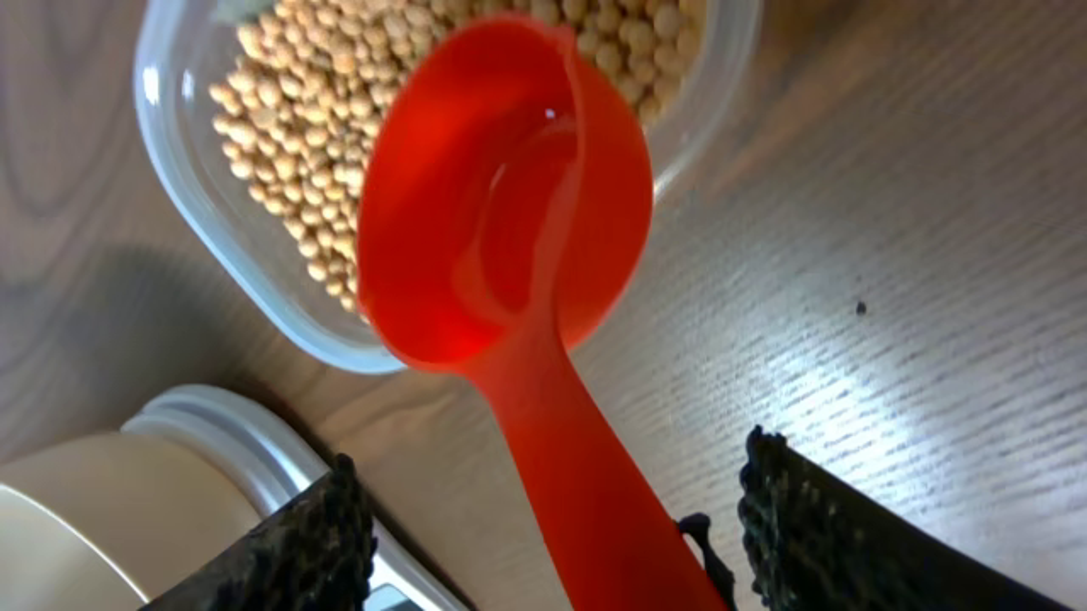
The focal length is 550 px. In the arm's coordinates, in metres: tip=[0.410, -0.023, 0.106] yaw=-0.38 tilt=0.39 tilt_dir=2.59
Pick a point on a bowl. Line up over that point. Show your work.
Bowl: at (187, 48)
Spot straight below the gripper: (665, 294)
Gap right in the image ≈ -0.122 m
Gap up in the image ≈ 0.078 m
Image right, in the arm's axes = (cos(yaw), sin(yaw)) = (cos(-0.38), sin(-0.38)) = (0.929, -0.371)
Image up, in the arm's axes = (-sin(yaw), cos(yaw)) = (0.371, 0.929)
Move = gap right · image right + gap up · image up = -0.122 · (0.929, -0.371) + 0.078 · (0.371, 0.929) = (-0.084, 0.118) m
Goal = tip + move = (0.410, -0.023) + (-0.084, 0.118) = (0.326, 0.095) m
Distance to move = √((-0.084)² + 0.118²) = 0.145 m
Already lined up (within 0.02 m)? 0.145 ≥ 0.02, so no
